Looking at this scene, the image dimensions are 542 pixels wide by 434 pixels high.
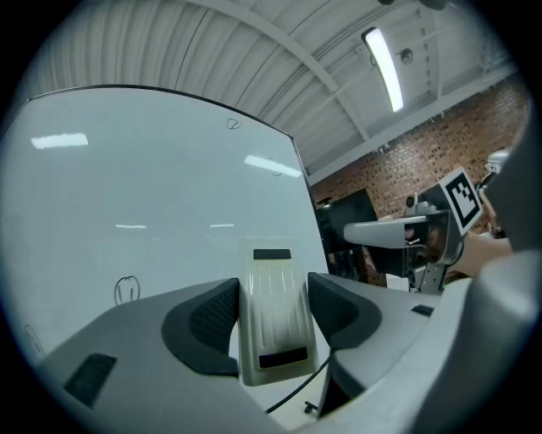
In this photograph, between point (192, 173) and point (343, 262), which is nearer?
point (192, 173)

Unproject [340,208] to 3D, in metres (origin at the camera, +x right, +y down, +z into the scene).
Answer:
(0.911, -0.109, 1.583)

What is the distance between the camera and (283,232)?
12.40 inches

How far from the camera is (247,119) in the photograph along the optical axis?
1.229 feet

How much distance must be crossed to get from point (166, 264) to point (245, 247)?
153 millimetres

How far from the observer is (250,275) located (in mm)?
85

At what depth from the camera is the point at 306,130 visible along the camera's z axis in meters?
1.722

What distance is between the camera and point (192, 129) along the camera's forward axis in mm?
241

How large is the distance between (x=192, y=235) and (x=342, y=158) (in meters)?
2.701

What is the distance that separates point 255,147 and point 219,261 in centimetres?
32.4

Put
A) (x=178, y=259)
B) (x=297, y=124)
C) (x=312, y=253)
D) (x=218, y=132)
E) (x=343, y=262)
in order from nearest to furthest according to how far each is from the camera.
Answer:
(x=178, y=259) < (x=218, y=132) < (x=312, y=253) < (x=297, y=124) < (x=343, y=262)

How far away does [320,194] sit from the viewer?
102.92 inches

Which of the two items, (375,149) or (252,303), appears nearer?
(252,303)

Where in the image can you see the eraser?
(273, 320)

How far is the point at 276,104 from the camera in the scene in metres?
1.213

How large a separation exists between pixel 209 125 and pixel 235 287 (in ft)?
1.218

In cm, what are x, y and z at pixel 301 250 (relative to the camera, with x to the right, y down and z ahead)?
(8.2, 9.4, 33.6)

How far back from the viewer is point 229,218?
24.0 centimetres
